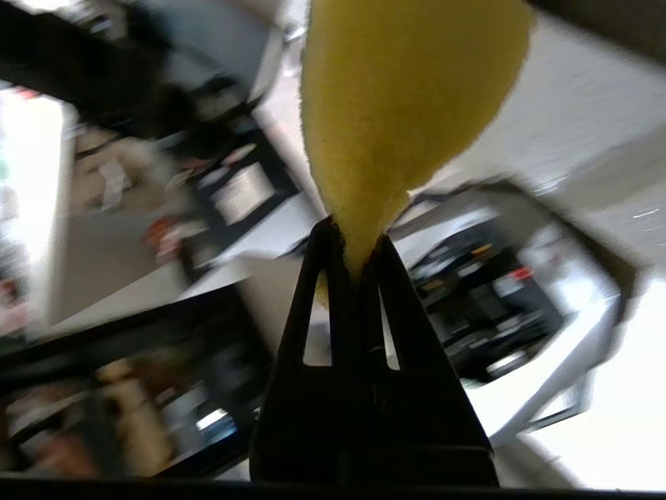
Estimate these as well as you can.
Operator: How much distance separates the camera from the surface at (x=208, y=172) (m)?
Robot: ~0.604 metres
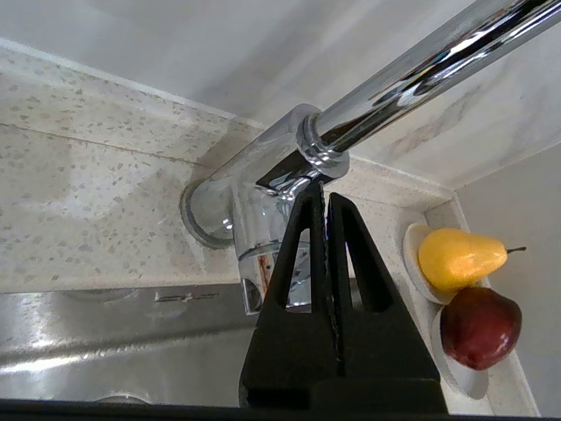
Operator: How much distance separates the camera from the surface at (x=297, y=158) (m)?
Robot: ~0.208 metres
